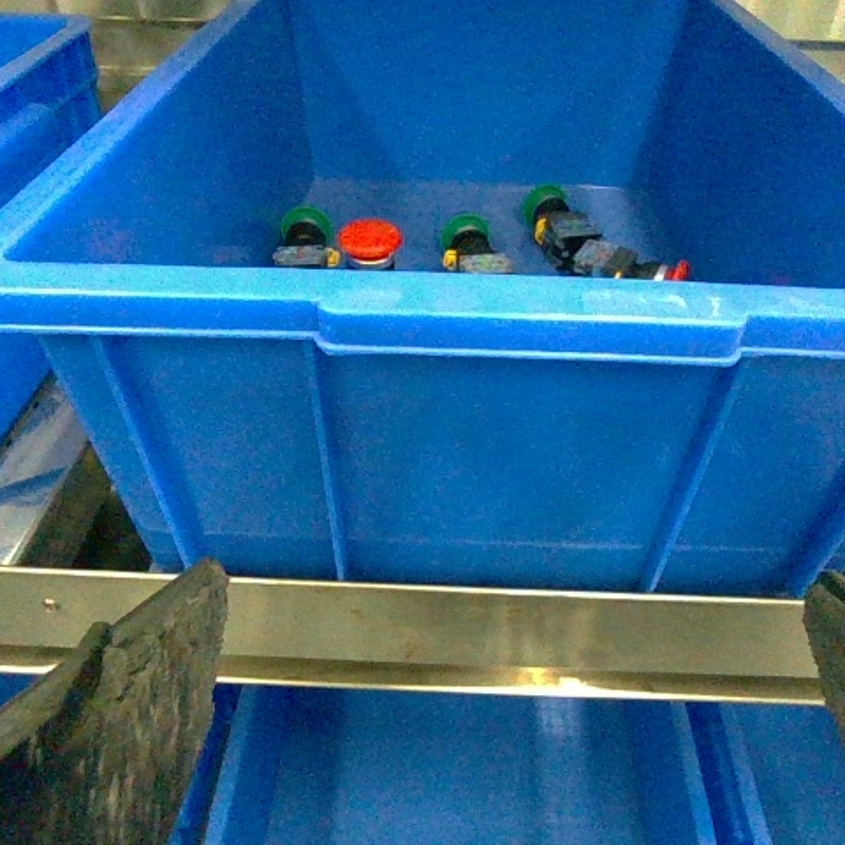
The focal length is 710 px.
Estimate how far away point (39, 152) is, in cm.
39.3
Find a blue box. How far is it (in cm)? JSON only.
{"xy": [537, 426], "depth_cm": 23.2}
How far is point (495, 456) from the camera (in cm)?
24.4
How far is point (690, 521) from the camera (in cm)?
27.4
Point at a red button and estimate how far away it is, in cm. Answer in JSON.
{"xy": [372, 238], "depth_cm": 50.5}
